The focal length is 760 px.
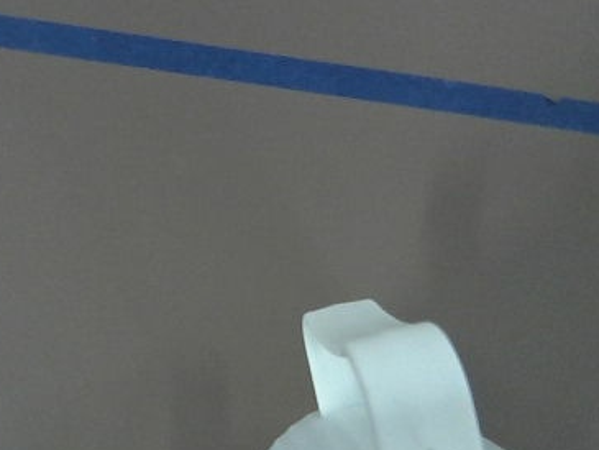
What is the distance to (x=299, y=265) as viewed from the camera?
9.91 inches

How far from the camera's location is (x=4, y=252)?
0.791 ft

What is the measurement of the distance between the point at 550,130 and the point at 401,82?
0.165 ft

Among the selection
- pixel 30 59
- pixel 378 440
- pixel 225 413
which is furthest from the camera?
pixel 225 413

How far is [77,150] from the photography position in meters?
0.239

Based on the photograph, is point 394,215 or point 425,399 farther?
point 394,215

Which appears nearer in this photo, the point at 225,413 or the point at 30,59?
the point at 30,59

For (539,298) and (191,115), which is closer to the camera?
(191,115)

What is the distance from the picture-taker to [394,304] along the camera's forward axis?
0.842 ft

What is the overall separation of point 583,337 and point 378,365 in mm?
151

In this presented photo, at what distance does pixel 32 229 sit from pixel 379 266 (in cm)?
11.4

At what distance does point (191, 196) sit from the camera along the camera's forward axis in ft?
0.804

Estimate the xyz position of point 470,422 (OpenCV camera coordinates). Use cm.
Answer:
(3.0, 3.5, 13.9)

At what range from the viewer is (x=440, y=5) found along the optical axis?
0.245 m

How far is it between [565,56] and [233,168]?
0.109 m

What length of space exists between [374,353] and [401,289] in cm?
11.8

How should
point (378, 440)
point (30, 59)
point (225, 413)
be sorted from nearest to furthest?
point (378, 440) → point (30, 59) → point (225, 413)

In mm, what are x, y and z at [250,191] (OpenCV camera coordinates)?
(-16, -11, 247)

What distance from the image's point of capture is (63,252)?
0.243m

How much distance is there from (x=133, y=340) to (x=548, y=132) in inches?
5.90

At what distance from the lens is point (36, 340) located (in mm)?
246

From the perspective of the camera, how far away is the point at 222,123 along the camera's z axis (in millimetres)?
243

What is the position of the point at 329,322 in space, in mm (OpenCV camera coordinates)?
(7, 24, 185)
